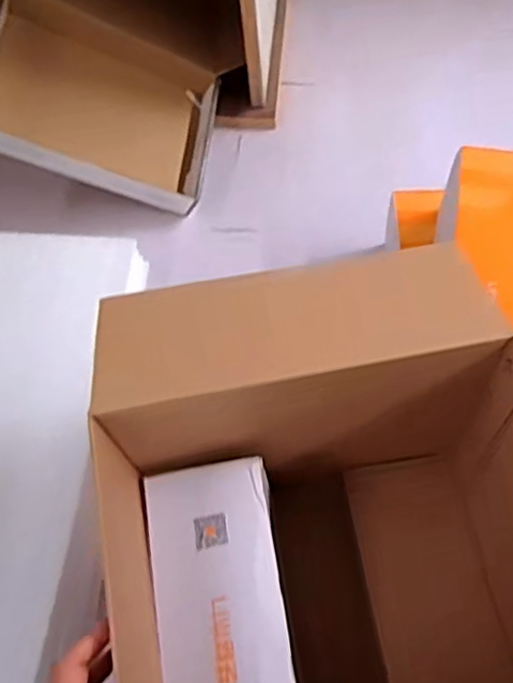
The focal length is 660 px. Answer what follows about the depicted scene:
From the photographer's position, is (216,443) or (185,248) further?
(185,248)

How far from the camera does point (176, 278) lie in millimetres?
845

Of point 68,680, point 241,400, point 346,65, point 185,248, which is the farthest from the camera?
point 346,65

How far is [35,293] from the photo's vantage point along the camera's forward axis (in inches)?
30.56

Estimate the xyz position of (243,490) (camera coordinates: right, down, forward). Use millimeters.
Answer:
(-9, 121, 532)

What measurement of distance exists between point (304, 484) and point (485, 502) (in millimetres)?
187

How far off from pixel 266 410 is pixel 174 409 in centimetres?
7.8

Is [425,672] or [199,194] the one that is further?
[199,194]

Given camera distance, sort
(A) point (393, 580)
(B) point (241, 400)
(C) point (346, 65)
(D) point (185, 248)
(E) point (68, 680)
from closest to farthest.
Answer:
(E) point (68, 680) < (B) point (241, 400) < (A) point (393, 580) < (D) point (185, 248) < (C) point (346, 65)

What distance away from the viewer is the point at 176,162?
3.082 feet

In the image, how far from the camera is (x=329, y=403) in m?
0.577

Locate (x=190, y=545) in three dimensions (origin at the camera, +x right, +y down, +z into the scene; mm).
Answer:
(-50, 161, 523)

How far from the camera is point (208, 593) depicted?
0.501 m

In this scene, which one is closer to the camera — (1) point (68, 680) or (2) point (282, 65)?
(1) point (68, 680)

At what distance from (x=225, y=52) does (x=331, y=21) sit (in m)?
0.161

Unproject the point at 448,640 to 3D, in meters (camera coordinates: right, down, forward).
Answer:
(0.185, 0.289, 0.600)

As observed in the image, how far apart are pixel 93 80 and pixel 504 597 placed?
772mm

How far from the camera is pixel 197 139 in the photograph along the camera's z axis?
35.97 inches

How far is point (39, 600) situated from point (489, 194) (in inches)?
22.99

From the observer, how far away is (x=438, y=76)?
932mm

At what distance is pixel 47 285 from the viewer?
2.566 ft

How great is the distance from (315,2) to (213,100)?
0.256 metres

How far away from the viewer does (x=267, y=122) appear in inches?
36.76
